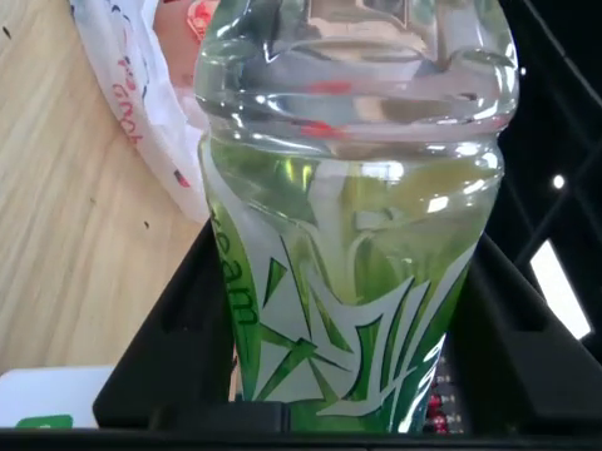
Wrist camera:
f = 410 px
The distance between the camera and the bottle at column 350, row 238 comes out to 3.0 inches.
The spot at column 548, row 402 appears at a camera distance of 2.6 inches.
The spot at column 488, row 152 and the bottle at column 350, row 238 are 1.3 inches apart.
